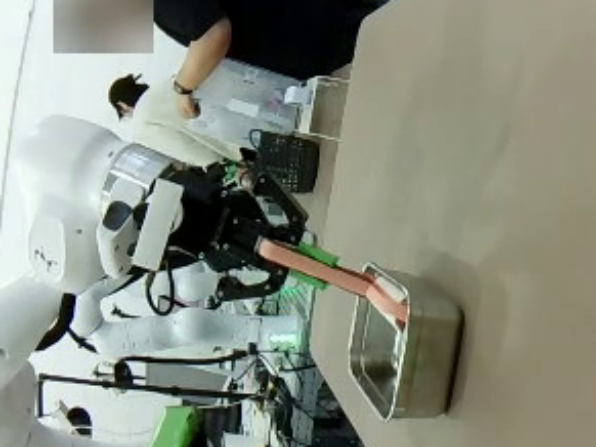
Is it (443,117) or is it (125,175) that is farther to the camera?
(443,117)

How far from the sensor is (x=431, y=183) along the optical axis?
77.8 centimetres

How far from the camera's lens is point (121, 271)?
0.703 metres

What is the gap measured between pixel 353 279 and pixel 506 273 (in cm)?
16.2

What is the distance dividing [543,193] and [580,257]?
0.257 feet

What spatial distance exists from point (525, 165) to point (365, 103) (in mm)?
577

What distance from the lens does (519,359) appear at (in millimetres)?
531

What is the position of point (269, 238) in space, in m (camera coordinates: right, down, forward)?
(-0.027, 0.014, 0.697)

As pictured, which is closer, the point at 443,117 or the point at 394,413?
the point at 394,413

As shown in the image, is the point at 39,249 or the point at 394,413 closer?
the point at 394,413

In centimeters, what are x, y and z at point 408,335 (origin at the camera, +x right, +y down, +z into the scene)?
(9.2, 9.4, 61.8)

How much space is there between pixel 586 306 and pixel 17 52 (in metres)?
4.486

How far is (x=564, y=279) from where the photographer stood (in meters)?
0.484

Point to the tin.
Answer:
(398, 357)

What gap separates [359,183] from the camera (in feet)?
3.578

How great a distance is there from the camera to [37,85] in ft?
14.414

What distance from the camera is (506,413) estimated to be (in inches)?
21.21

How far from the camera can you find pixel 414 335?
2.031 ft
